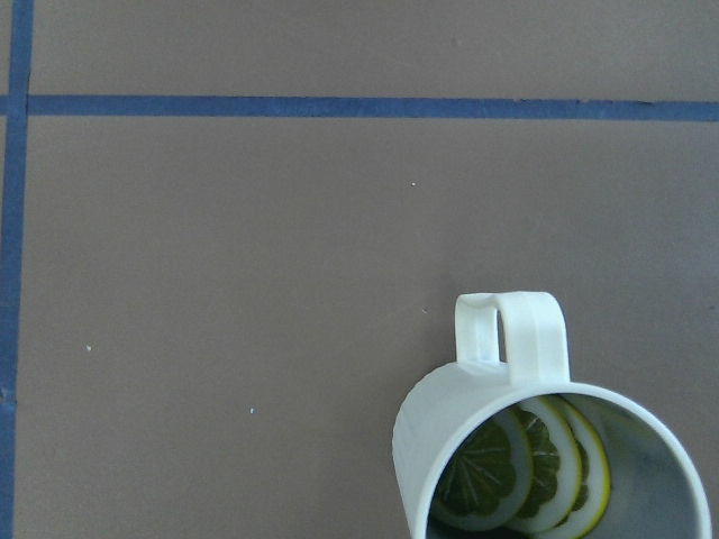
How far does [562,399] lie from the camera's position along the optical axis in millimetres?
202

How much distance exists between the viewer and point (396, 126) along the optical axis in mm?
248

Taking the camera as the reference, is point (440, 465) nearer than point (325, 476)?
Yes

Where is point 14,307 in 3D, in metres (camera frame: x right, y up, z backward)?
(-0.158, -0.016, -0.237)

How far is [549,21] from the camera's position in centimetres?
25.5

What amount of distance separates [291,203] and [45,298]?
12.0 cm

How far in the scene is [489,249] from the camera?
0.246 m

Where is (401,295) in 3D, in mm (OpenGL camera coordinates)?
(19, -11, -244)

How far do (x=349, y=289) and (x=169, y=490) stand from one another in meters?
0.121

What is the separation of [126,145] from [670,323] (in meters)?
0.269

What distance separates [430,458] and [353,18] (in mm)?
202

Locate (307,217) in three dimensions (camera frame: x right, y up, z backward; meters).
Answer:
(-0.025, 0.026, -0.244)

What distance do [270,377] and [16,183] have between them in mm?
148

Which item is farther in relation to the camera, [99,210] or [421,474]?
[99,210]

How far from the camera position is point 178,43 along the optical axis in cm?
24.7

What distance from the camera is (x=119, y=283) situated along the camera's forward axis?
239 millimetres

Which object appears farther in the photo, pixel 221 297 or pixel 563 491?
pixel 221 297

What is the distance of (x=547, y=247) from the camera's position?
24.7cm

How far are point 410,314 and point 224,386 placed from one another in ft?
0.300

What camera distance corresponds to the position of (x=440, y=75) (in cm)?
25.1

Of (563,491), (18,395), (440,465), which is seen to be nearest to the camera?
(440,465)

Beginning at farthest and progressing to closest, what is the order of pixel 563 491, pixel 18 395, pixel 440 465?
pixel 18 395 → pixel 563 491 → pixel 440 465

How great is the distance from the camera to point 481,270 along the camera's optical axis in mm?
246
